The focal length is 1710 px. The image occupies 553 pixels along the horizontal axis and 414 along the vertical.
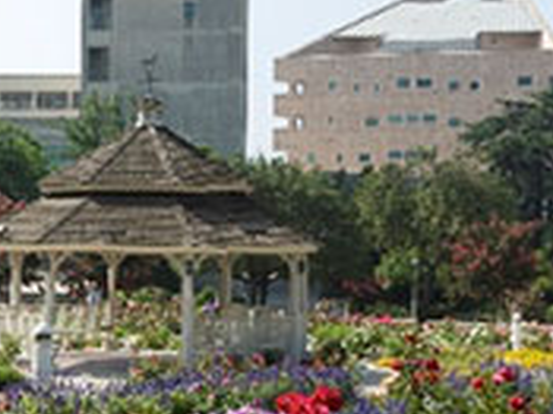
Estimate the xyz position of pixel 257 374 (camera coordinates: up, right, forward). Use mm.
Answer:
(-1682, -165, 17335)

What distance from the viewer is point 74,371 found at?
2080 cm

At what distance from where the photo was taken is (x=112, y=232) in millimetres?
21370

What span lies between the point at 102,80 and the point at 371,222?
39.4 m

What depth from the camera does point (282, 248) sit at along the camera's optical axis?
2151 cm

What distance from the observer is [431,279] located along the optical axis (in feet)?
144

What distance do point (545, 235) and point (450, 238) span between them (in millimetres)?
6291

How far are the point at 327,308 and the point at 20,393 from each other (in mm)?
21180

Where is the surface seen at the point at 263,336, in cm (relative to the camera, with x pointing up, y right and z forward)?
(-165, -13, 2193)

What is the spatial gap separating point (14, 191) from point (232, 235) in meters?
34.6

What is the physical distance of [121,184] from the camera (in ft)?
72.9

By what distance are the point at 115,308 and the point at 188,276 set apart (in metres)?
4.63

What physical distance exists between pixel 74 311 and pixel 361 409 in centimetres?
1089

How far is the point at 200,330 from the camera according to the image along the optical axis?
22.1m

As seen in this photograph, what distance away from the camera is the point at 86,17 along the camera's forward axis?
3160 inches

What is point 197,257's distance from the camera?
21080 mm

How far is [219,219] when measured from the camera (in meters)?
21.7

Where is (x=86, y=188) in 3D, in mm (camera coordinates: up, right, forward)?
(234, -2356, 22426)
